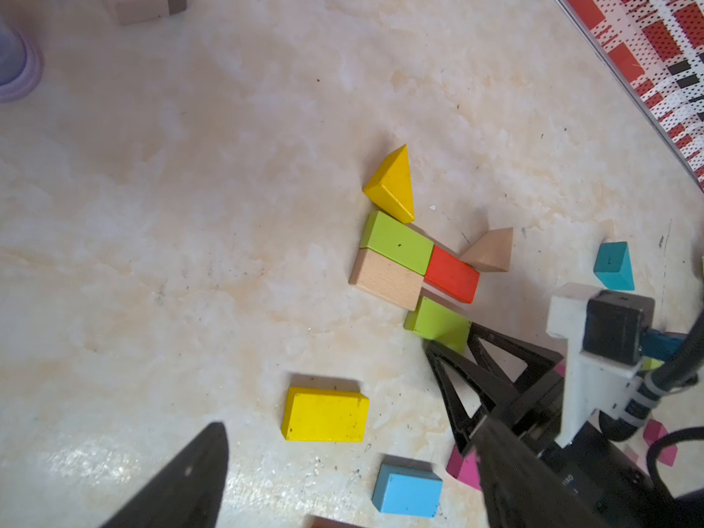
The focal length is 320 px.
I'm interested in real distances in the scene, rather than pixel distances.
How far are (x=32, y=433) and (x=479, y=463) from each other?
225 millimetres

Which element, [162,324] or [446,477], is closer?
[162,324]

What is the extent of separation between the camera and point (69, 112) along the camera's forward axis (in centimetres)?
18.4

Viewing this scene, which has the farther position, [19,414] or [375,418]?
[375,418]

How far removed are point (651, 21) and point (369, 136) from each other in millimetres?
471

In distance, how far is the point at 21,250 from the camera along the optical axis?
17.4cm

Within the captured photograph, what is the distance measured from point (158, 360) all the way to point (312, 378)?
10.3 cm

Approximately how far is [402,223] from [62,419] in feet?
0.811

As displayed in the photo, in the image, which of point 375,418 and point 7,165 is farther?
point 375,418

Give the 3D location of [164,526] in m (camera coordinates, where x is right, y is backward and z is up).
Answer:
(-0.038, -0.066, -0.050)

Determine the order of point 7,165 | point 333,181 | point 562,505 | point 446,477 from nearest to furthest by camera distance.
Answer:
point 562,505, point 7,165, point 333,181, point 446,477

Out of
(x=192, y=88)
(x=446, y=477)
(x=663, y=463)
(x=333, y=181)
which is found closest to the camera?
(x=192, y=88)

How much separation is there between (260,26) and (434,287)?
23.9 cm

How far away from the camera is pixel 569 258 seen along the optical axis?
0.388 metres

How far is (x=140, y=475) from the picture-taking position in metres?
0.196

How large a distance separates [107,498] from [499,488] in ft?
0.719

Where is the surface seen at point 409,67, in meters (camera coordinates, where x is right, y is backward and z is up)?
(0.052, -0.291, 0.167)

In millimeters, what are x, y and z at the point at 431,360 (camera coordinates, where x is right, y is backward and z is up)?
(69, -281, -77)

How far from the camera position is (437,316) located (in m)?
0.280

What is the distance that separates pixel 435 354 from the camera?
275 millimetres

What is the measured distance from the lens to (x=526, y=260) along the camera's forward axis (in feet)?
1.160

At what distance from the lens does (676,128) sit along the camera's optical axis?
54.8 centimetres

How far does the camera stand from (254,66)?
0.756ft
